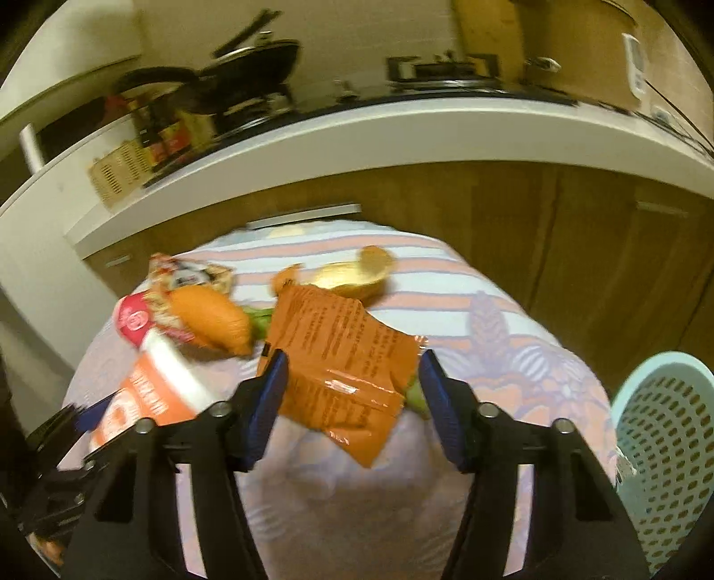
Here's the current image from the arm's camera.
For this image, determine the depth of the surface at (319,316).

14.6 centimeters

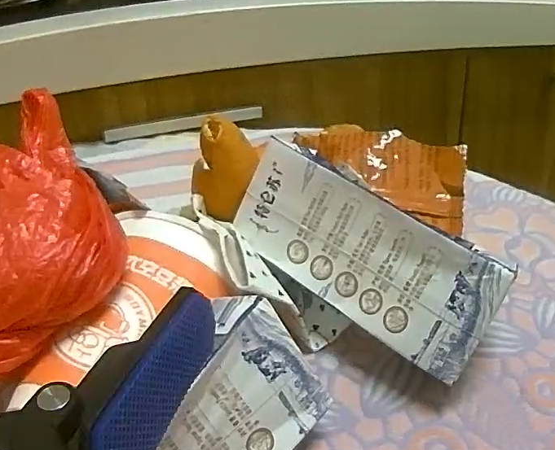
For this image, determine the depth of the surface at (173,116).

43.0 centimeters

